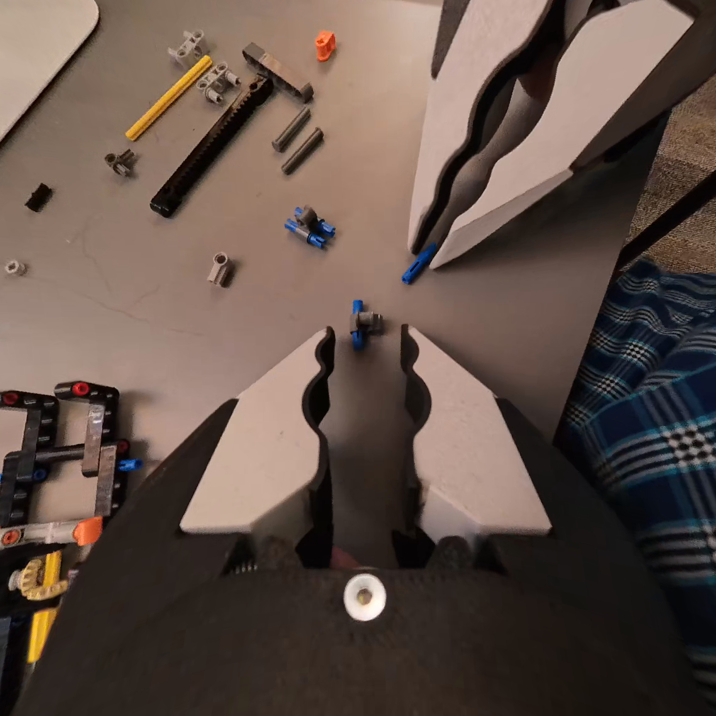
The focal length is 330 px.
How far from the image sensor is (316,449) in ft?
0.255

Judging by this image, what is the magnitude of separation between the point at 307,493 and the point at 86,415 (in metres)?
0.152

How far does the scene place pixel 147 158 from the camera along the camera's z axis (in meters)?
0.202

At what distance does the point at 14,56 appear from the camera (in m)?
0.230

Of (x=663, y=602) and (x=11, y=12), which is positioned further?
(x=11, y=12)

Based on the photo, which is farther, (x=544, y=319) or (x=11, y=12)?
(x=11, y=12)

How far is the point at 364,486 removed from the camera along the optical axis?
0.142 meters

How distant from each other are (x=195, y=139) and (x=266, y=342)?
0.136 meters

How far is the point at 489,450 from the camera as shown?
0.251ft

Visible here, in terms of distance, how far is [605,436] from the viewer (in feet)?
0.284

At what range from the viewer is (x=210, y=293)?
17.4cm

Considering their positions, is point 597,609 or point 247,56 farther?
point 247,56

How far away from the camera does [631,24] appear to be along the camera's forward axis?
0.096m

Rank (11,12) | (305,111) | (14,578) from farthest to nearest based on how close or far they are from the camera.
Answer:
(11,12) > (305,111) > (14,578)

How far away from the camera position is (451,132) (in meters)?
0.130

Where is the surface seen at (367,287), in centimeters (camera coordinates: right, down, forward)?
(0.5, -3.5, 16.7)

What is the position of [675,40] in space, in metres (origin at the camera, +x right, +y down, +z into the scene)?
(0.089, -0.088, 0.093)

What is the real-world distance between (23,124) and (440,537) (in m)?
0.326

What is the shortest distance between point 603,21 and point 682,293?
5.82 inches

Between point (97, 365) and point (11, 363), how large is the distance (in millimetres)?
46

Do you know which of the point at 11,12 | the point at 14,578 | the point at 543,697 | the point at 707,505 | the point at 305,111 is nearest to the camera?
the point at 543,697

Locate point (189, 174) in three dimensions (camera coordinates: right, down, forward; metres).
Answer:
(-0.092, -0.100, 0.188)

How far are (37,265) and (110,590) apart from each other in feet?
0.691
